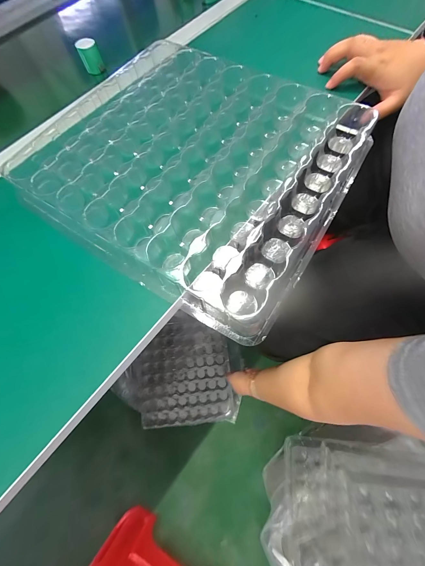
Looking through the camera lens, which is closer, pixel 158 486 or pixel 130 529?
pixel 130 529

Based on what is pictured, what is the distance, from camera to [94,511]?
85.4 cm

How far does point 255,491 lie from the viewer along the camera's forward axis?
81.8 cm

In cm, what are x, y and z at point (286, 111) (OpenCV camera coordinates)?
(9.8, -22.5, 30.1)

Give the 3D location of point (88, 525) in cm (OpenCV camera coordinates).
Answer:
(-40.5, 80.1, 83.1)

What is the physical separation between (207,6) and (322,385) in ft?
2.366

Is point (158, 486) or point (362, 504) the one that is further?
point (158, 486)

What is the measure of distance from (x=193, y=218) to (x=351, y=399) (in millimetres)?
278

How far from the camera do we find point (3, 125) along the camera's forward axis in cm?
99.5

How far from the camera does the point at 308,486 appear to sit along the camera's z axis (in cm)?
52.1

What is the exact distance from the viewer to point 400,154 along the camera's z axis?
0.251 metres

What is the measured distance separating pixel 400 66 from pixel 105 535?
1384 millimetres

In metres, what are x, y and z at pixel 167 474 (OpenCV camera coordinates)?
(-0.167, 0.720, 0.928)

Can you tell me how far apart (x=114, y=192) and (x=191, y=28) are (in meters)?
0.372

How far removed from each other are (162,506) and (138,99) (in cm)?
105.4

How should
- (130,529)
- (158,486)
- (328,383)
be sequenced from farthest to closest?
(158,486) → (130,529) → (328,383)

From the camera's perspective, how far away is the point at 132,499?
2.922 feet

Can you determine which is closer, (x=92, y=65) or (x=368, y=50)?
(x=368, y=50)

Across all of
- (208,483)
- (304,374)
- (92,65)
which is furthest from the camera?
(208,483)

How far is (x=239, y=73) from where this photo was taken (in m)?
0.312

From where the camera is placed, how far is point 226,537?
74.8cm

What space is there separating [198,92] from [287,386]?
0.445 meters

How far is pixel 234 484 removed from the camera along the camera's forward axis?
0.824m
